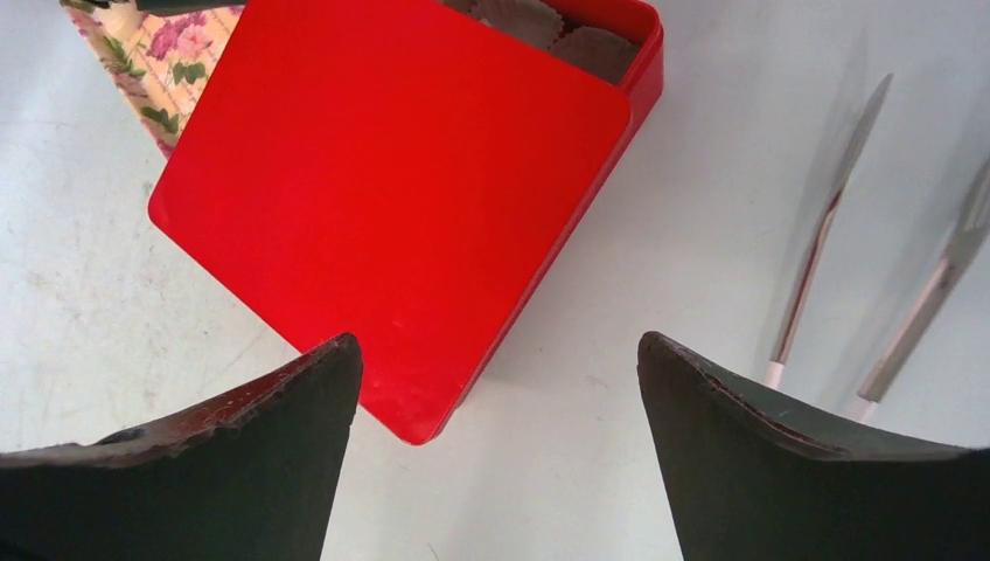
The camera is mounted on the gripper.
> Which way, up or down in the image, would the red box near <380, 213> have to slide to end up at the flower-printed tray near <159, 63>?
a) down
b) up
b) up
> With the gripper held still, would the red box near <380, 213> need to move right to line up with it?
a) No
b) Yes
b) Yes
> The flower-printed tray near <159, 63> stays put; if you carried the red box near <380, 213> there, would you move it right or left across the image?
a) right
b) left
b) left
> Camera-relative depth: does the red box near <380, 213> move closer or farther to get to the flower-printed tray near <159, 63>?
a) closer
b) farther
b) farther
